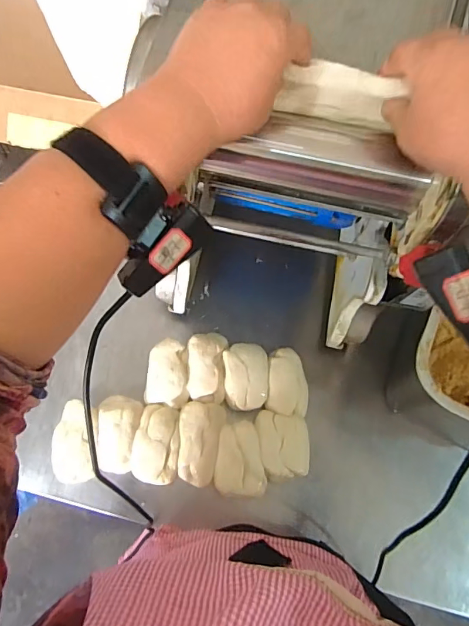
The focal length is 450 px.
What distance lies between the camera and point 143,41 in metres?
0.36

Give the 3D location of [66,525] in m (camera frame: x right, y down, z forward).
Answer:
(-0.470, 0.595, 1.203)

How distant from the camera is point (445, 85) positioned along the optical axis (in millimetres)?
281

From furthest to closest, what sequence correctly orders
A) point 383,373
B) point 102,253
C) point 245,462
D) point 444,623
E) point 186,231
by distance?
point 444,623 → point 383,373 → point 245,462 → point 186,231 → point 102,253

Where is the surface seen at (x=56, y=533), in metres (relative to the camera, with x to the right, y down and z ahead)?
(-0.493, 0.611, 1.189)

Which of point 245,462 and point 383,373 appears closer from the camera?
point 245,462

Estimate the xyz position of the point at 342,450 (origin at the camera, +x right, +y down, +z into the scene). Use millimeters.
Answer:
(143, 186, 613)

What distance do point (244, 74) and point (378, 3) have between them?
0.696ft

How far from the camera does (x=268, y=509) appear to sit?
57.9 centimetres

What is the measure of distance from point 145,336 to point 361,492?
0.35 m

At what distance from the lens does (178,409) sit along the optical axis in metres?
0.56

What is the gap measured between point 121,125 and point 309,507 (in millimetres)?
524

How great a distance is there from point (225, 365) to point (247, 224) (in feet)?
0.73

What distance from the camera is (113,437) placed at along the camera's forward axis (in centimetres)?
53.0

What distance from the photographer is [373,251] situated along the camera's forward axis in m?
0.42

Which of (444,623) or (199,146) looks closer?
(199,146)

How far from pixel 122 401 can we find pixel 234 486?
0.573ft

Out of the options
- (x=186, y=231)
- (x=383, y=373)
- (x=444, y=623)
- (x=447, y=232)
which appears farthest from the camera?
(x=444, y=623)

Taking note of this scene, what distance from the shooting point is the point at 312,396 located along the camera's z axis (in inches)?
25.80

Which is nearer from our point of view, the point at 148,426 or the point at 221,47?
the point at 221,47

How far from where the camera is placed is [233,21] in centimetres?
26.9

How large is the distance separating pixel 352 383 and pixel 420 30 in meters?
0.42

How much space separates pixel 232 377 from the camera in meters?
0.58
